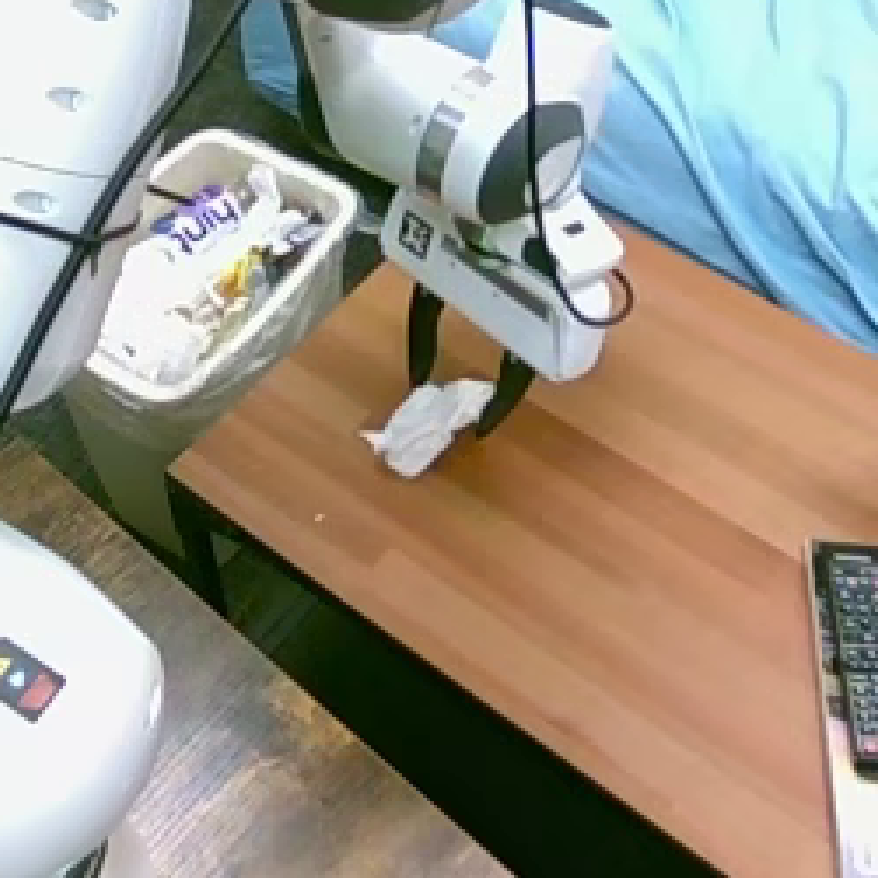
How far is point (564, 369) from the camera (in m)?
0.97
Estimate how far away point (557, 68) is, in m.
0.88
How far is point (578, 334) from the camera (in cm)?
95.6
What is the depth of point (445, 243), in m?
1.04
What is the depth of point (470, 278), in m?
1.02
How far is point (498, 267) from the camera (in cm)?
100.0
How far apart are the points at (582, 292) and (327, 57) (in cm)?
25.7
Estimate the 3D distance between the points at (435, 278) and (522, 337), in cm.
9.2
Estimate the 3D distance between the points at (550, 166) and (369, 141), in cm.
11.6
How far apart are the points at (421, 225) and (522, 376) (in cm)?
13.8
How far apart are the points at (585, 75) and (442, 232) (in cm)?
19.2
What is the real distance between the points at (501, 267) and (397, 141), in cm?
17.4
